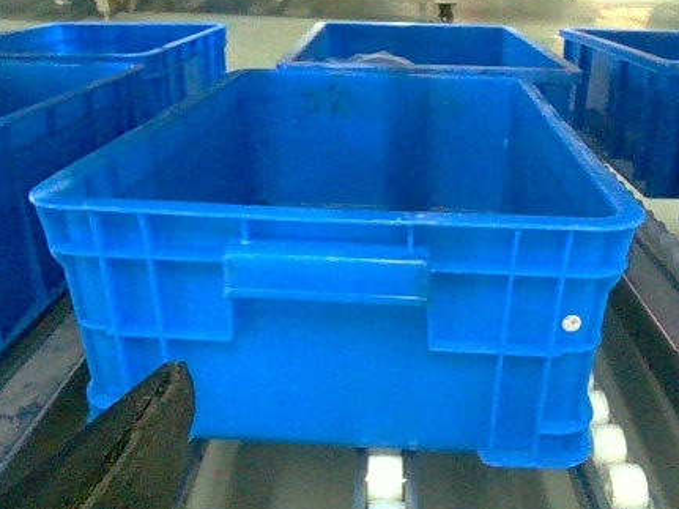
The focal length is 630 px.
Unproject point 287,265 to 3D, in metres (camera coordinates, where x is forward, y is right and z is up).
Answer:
(0.312, -0.025, -0.005)

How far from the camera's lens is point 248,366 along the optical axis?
0.363 m

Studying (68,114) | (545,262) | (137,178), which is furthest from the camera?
(68,114)

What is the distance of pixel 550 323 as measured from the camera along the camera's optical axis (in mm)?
327

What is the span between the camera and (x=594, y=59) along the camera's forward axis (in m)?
0.935

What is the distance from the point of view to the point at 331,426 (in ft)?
1.238

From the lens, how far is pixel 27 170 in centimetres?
51.5

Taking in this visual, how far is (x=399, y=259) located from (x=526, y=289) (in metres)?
0.070

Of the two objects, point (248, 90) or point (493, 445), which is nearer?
point (493, 445)

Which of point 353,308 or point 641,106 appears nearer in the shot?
point 353,308

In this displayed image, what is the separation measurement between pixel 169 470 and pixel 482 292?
250 millimetres

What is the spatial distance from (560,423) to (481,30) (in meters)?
0.854

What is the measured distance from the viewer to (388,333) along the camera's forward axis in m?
0.341

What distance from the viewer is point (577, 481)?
393mm

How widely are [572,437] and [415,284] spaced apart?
0.146m

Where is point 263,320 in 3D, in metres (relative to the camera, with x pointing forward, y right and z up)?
(0.346, -0.040, -0.035)

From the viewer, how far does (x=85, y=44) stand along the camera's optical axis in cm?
109.2

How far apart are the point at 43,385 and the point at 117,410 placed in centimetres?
38.0

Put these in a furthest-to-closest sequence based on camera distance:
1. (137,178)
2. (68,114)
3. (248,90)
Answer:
(248,90), (68,114), (137,178)

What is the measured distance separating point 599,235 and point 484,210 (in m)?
0.425

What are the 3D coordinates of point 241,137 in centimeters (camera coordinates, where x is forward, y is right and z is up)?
(68.6, -10.4, 12.6)

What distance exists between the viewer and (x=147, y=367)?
14.63 inches
